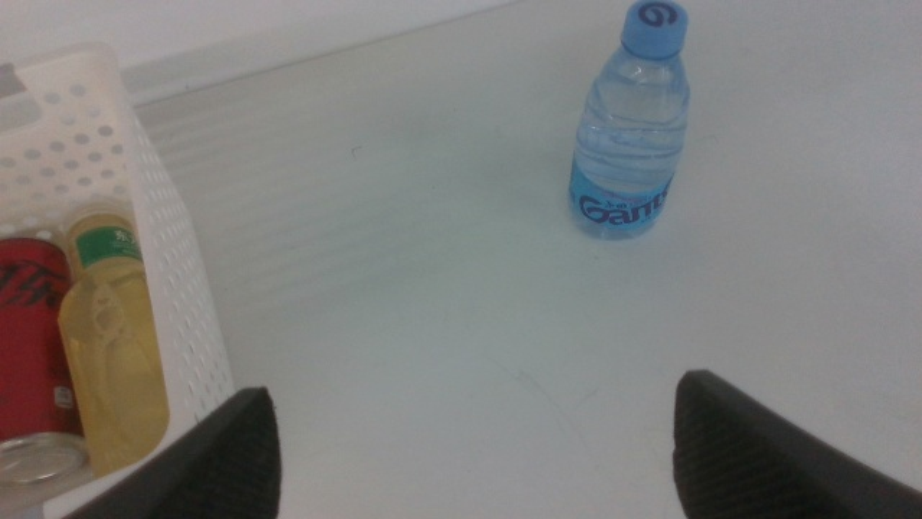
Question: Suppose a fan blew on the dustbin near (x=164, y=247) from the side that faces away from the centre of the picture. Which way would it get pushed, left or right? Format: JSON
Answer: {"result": "right"}

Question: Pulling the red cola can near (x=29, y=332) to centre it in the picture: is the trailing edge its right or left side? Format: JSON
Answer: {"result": "left"}

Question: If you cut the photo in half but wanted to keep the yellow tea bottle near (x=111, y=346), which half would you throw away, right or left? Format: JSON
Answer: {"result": "right"}

